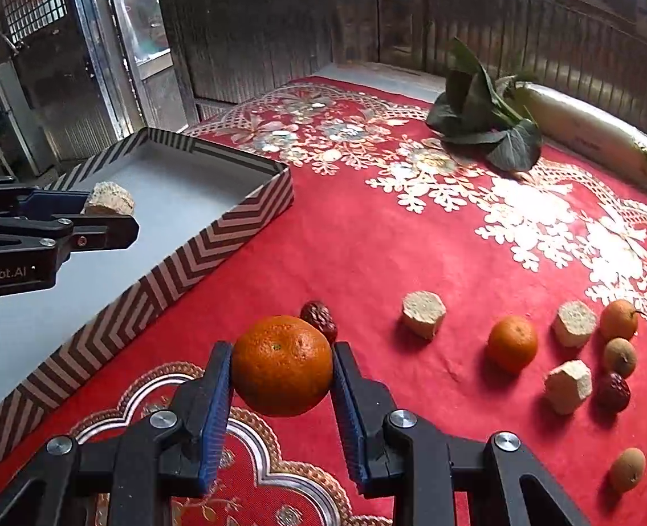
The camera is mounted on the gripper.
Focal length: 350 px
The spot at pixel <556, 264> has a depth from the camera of 9 inches.
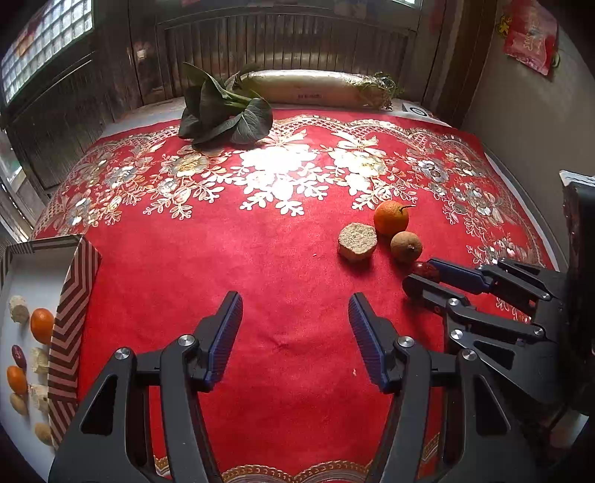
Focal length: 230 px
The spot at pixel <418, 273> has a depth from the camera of 6 inches.
